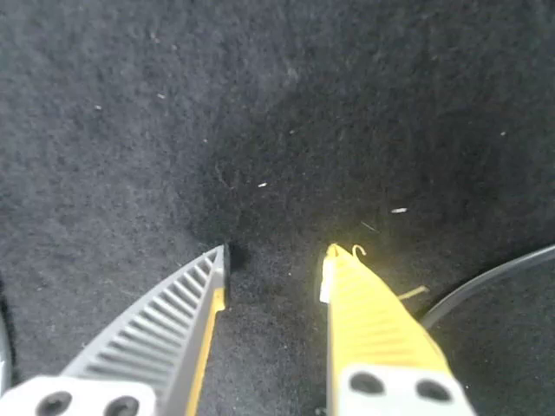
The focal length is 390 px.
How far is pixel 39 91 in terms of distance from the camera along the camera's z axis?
116 mm

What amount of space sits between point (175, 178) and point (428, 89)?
8.0 cm

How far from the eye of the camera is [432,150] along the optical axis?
11.9 centimetres

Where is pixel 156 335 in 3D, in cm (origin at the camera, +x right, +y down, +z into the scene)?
(-2.5, 3.0, 8.8)

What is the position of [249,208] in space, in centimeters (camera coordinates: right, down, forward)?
(-0.6, 0.2, 12.9)

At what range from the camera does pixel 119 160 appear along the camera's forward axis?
124mm

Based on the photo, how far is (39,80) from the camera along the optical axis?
11.5 centimetres

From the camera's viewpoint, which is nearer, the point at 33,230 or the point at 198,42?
the point at 198,42

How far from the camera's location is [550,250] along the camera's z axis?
130 mm

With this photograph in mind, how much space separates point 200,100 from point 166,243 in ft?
0.166

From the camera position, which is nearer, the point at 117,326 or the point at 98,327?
the point at 117,326

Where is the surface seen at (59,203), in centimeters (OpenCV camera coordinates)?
(-6.8, 0.0, 13.1)

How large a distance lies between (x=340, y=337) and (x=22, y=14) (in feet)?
0.384

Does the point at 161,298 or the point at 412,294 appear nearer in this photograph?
the point at 161,298

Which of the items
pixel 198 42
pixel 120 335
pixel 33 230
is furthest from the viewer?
pixel 33 230

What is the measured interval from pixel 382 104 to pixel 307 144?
2.4cm

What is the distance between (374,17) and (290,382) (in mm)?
133

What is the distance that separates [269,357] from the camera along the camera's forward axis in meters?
0.153

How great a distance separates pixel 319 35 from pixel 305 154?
0.110 feet

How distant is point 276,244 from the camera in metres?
0.134

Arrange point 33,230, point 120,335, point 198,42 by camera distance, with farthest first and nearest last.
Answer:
point 33,230
point 198,42
point 120,335

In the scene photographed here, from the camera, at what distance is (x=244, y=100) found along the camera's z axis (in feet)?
0.378

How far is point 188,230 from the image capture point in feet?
0.437
